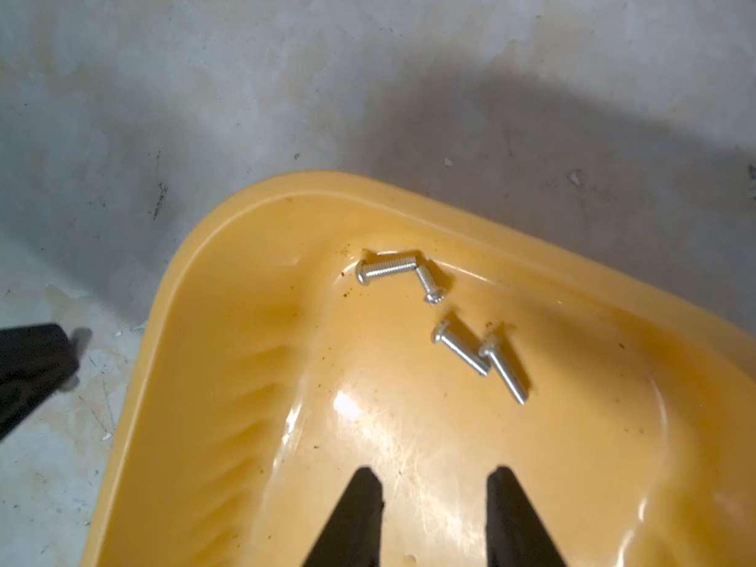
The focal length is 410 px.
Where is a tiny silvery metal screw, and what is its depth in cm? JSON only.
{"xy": [441, 337], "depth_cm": 14.9}
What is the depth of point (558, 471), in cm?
14.3
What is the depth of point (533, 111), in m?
0.145
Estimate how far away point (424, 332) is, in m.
0.155
